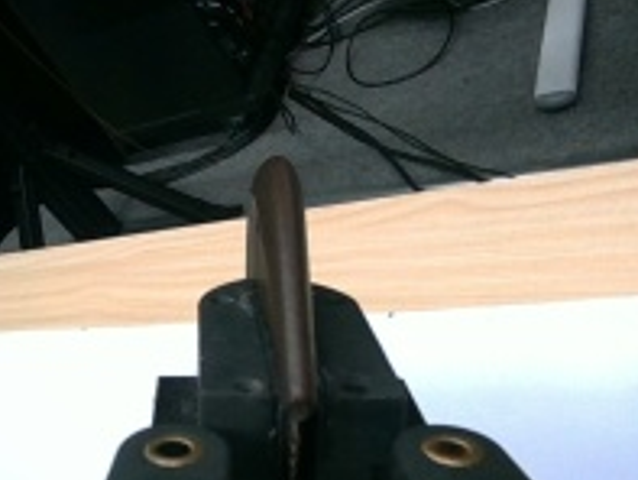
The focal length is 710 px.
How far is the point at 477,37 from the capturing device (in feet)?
5.28

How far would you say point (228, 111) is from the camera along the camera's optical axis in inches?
66.40

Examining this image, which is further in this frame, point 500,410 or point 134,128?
point 134,128

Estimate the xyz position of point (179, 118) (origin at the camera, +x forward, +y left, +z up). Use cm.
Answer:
(168.2, 33.7, 28.9)

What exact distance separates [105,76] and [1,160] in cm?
31.0

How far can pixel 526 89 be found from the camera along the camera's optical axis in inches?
56.47

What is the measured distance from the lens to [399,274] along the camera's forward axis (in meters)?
0.38

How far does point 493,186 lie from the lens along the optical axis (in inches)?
15.56

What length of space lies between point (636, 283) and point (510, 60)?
4.180ft

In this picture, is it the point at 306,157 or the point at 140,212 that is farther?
the point at 140,212

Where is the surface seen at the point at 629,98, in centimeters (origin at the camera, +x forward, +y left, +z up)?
(131.1, -52.0, 23.5)

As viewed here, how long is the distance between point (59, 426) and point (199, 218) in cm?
113.3

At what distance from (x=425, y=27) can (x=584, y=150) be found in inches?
23.40

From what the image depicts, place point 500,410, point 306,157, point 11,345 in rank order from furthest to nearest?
point 306,157
point 11,345
point 500,410

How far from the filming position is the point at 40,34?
4.746ft

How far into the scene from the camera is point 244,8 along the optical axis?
68.27 inches

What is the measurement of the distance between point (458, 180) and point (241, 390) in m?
1.29

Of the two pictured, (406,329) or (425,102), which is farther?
(425,102)

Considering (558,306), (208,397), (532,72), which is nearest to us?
(208,397)

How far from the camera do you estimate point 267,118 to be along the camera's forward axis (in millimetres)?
1698

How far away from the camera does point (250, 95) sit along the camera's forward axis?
5.402ft

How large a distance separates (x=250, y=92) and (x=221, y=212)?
326 mm

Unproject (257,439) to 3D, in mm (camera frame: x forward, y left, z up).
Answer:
(82, 7, -24)
